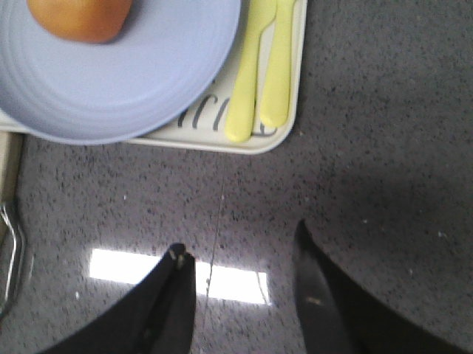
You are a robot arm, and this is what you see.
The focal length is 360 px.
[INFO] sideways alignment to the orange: 10.4 cm left
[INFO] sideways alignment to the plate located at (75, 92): 13.7 cm left
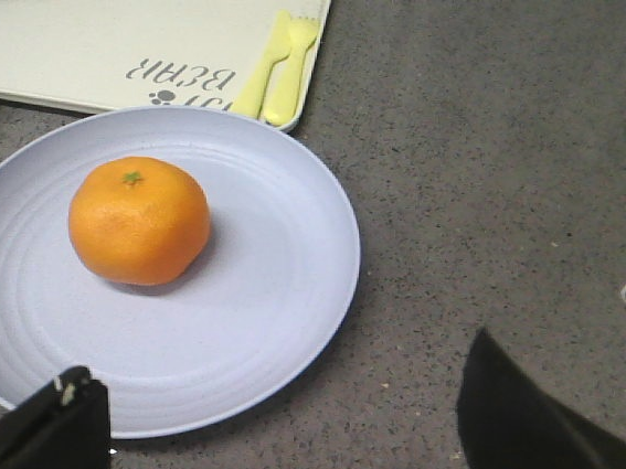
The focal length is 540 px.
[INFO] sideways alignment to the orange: 6.9 cm left
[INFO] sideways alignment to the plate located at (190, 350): 4.6 cm left
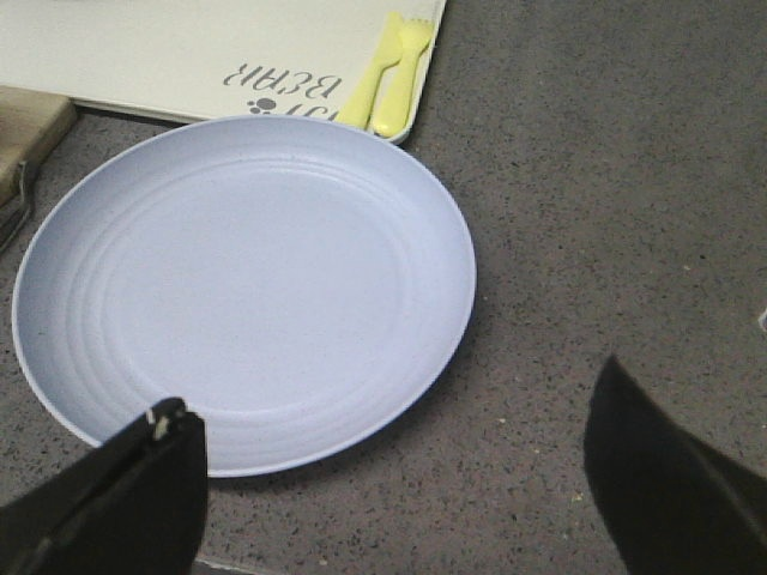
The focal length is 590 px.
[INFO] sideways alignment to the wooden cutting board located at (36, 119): 22.4 cm left
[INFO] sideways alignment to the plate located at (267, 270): 6.8 cm left
